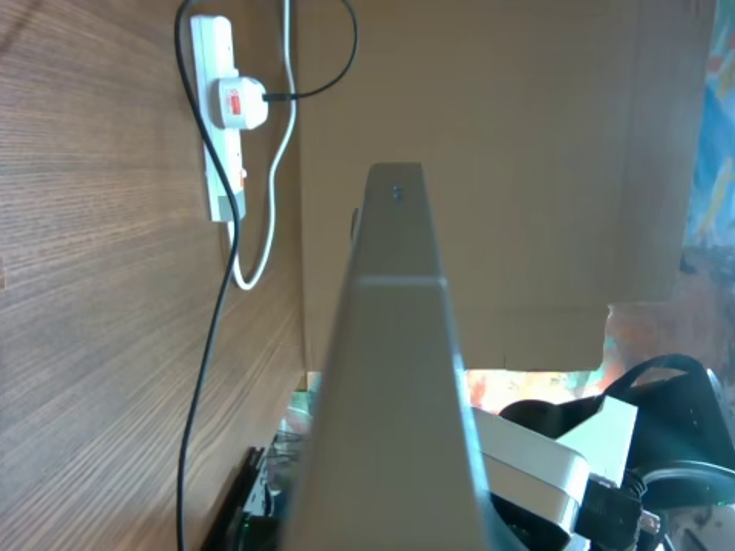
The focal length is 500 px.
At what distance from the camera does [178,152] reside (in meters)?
0.456

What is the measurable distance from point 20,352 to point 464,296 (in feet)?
2.696

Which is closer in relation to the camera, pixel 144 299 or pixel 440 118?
pixel 144 299

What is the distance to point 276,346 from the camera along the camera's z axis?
0.825 metres

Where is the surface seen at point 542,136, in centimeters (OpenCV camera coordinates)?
(32.9, -25.9, 90.9)

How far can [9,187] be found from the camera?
0.875 ft

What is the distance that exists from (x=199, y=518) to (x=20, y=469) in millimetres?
291

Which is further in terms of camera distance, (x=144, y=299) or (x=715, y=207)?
(x=715, y=207)

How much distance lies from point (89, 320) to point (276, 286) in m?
0.480

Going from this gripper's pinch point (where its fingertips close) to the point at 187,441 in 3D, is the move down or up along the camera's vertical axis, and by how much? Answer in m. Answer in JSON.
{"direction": "down", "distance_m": 0.125}

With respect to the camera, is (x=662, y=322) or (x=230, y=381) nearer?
(x=230, y=381)

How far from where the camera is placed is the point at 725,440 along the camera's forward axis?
189 mm

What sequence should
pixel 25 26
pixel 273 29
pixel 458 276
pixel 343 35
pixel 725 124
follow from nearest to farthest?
pixel 25 26
pixel 273 29
pixel 343 35
pixel 458 276
pixel 725 124

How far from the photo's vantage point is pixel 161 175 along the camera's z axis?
42.9 cm

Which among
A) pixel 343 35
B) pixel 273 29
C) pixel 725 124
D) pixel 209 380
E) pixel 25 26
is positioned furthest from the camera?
pixel 725 124

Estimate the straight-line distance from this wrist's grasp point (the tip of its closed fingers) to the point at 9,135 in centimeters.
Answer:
27.6

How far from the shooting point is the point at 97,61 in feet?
1.102

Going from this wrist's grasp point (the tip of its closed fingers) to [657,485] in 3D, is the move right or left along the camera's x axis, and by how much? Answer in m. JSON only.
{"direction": "right", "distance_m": 0.112}

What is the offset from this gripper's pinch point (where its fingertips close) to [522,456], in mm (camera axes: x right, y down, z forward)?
(39, 17, 42)

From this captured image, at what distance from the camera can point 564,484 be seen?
12.8 cm

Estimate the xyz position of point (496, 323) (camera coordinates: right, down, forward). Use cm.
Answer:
(27.0, 10.0, 101.9)

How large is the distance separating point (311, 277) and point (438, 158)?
346mm

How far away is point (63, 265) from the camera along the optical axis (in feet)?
1.014

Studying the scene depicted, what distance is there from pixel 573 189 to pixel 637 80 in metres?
0.223

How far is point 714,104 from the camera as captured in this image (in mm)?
2249

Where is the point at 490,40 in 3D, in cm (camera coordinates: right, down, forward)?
(22.1, -42.0, 87.1)

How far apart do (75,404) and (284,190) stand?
0.565 metres
